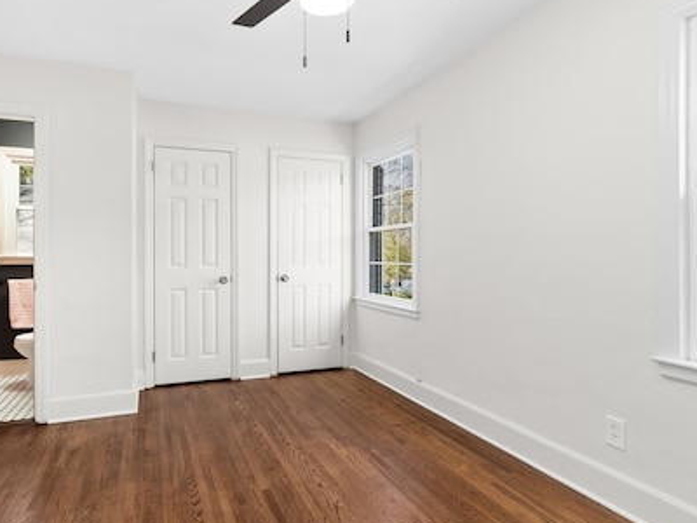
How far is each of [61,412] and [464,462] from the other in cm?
258

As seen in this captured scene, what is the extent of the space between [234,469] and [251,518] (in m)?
0.50

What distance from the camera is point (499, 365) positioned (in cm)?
295

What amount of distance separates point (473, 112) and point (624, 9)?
3.58ft

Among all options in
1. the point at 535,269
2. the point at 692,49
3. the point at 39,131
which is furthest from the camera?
the point at 39,131

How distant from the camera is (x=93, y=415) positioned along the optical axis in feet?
11.1

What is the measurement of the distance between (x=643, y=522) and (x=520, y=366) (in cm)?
89

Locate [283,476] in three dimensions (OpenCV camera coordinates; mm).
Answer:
(-331, 1079, 2531)

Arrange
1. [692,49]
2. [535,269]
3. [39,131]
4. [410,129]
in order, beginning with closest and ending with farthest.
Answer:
[692,49] → [535,269] → [39,131] → [410,129]

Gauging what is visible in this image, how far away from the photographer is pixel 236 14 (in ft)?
8.77

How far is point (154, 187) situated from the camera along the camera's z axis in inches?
162

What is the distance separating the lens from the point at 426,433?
124 inches

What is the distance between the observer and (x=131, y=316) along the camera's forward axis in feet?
11.5

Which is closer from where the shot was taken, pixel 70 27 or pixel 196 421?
pixel 70 27

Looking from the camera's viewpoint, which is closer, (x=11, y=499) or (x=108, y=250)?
(x=11, y=499)

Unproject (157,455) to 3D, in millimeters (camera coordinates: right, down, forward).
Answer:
(-1065, 1079, 2785)

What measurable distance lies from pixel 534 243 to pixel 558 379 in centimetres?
70

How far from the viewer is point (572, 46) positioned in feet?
7.96

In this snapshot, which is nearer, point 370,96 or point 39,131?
point 39,131

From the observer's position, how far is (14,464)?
8.69ft

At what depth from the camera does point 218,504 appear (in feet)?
7.39

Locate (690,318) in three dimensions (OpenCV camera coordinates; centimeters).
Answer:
(133, 22, 199)

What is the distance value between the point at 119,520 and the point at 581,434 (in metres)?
2.11
